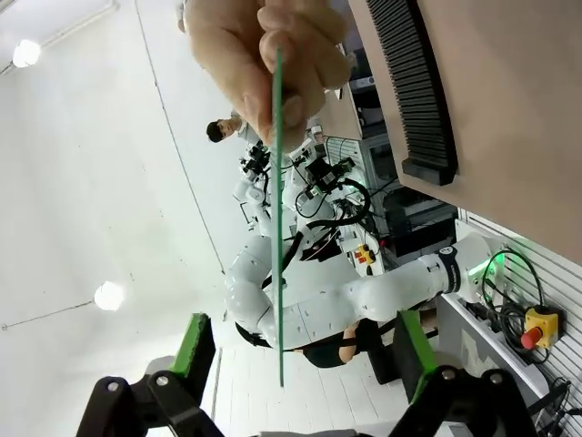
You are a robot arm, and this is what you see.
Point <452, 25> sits 42.9 centimetres from the camera.
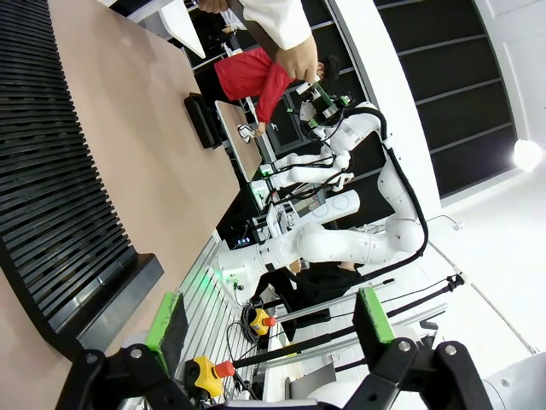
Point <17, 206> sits 20.2 centimetres from the camera.
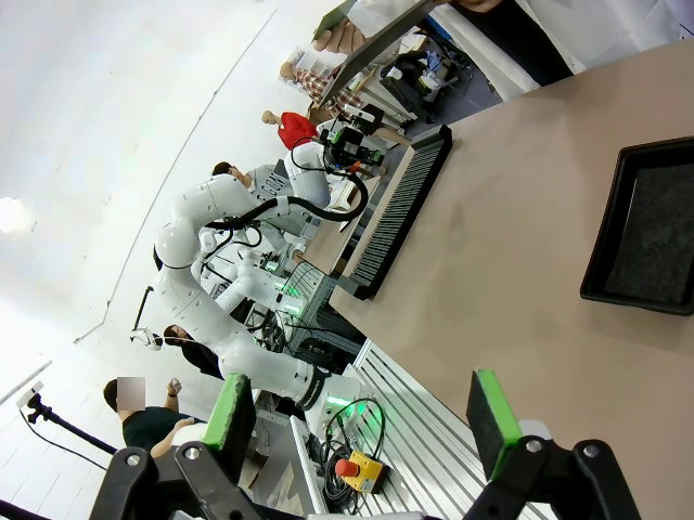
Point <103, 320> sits 483.9 centimetres from the camera.
